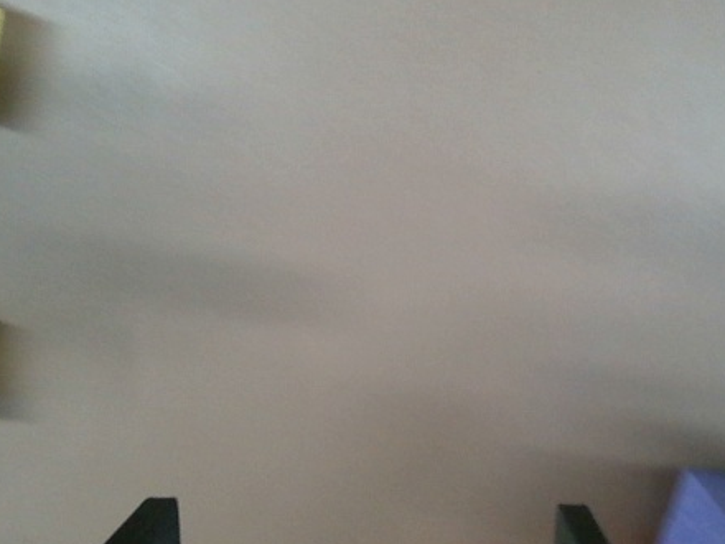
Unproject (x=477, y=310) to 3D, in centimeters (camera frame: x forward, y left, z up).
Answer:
(35.3, -6.4, -2.2)

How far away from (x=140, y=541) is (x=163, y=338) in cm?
25.7

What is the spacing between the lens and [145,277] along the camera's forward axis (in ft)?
1.213

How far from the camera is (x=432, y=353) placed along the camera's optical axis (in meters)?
0.361

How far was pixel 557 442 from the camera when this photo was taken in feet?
1.198

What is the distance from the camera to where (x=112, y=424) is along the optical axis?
1.288 ft

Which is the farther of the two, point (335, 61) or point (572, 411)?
point (572, 411)

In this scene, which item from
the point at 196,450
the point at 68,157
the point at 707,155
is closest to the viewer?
the point at 707,155

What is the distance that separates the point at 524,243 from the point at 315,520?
21.2 centimetres

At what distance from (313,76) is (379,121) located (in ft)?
0.133

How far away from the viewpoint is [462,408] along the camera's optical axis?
36.7 centimetres

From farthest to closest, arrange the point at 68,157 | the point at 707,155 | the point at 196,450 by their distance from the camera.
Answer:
the point at 196,450
the point at 68,157
the point at 707,155

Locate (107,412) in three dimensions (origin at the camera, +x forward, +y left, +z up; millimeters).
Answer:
(391, 152, -85)

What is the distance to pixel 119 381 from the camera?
0.386 metres

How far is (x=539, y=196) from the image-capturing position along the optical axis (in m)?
0.336

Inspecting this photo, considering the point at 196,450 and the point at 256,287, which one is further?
the point at 196,450

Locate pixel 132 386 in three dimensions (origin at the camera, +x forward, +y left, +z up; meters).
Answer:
(0.386, 0.136, -0.068)

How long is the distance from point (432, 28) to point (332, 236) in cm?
11.9

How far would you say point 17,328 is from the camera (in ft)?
1.264

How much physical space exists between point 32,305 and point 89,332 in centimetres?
3.6

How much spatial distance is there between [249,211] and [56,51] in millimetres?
128

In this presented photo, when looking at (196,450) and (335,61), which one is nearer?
(335,61)

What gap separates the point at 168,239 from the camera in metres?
0.363
